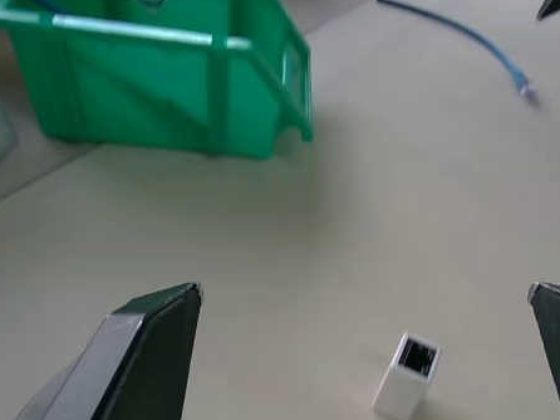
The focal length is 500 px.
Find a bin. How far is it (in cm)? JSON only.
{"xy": [206, 72], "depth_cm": 27.1}
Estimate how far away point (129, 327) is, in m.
0.074
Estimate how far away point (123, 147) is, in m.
0.313
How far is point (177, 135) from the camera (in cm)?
30.5
